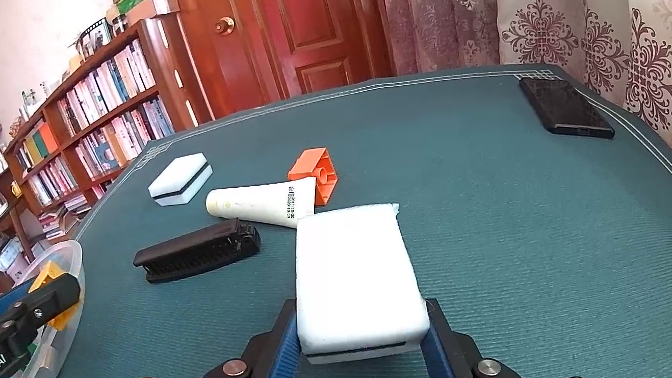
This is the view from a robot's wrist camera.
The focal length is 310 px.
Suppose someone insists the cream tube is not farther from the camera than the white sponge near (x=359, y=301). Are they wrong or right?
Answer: wrong
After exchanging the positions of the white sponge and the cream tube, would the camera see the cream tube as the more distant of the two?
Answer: no
